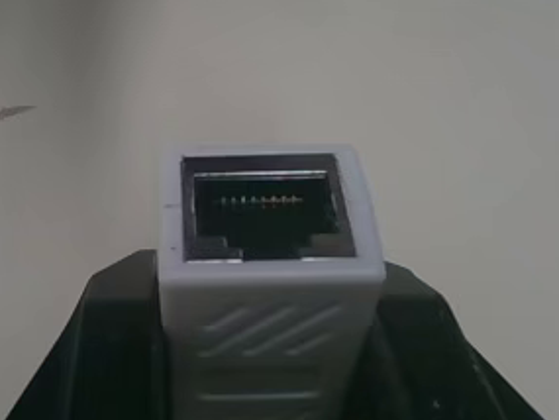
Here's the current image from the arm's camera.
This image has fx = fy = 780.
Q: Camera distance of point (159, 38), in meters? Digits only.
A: 0.14
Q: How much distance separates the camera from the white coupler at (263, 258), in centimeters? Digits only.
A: 7
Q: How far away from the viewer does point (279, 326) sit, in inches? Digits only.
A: 3
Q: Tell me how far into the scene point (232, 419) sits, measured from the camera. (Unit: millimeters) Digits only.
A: 84
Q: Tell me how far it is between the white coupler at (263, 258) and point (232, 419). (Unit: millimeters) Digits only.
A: 22
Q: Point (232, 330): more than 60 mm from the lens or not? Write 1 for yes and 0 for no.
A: 1
